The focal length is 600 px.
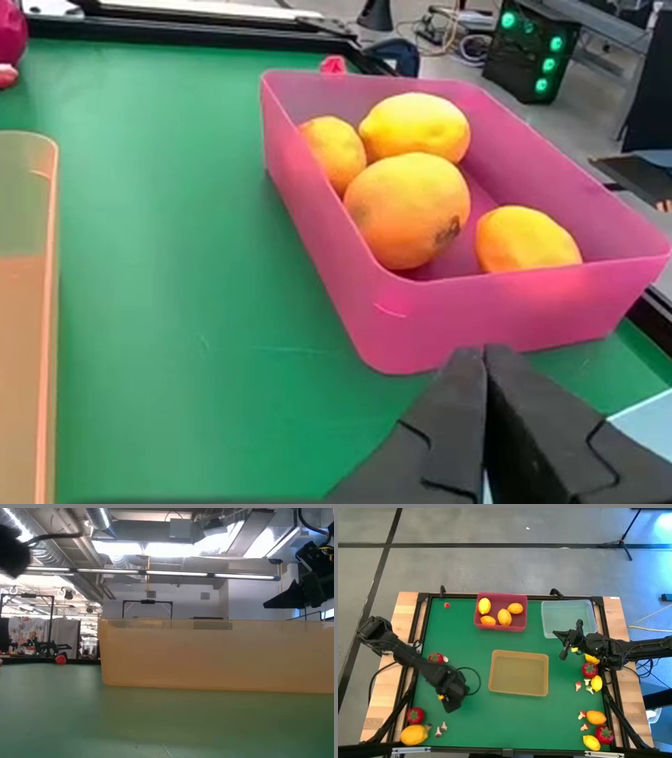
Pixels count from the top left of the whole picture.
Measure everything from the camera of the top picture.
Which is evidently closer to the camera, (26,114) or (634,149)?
(26,114)

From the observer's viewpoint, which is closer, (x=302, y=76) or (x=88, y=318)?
(x=88, y=318)

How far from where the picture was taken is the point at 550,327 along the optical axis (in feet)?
1.034

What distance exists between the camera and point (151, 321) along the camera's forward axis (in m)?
0.313

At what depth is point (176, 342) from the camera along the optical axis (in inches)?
11.92

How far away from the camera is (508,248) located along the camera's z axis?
328 millimetres

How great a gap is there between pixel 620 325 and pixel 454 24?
155.46 inches

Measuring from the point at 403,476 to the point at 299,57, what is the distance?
676mm

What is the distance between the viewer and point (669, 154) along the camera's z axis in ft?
9.636

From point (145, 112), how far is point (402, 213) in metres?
0.286

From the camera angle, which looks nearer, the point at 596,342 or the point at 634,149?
the point at 596,342

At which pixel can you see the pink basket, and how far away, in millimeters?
(551, 297), 295 millimeters

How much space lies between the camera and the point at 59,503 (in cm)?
22.8

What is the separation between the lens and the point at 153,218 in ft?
1.277

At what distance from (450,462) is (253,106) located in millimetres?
522

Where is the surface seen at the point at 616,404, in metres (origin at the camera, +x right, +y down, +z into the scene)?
(0.151, 0.082, 0.301)

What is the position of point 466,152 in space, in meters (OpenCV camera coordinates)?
(0.111, -0.084, 0.498)

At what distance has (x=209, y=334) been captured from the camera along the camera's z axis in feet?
1.019
